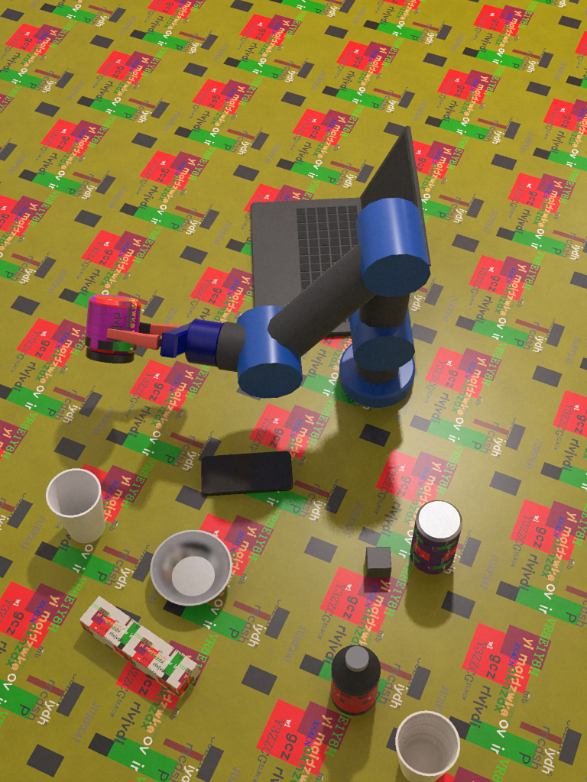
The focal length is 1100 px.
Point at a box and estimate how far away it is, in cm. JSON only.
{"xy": [140, 647], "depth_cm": 154.6}
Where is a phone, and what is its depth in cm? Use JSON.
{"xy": [246, 473], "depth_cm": 172.9}
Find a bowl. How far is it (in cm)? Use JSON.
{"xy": [191, 567], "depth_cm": 164.8}
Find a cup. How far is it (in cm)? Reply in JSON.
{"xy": [77, 499], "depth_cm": 167.5}
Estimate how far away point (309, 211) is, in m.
2.018
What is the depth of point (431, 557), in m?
1.587
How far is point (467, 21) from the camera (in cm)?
231.7
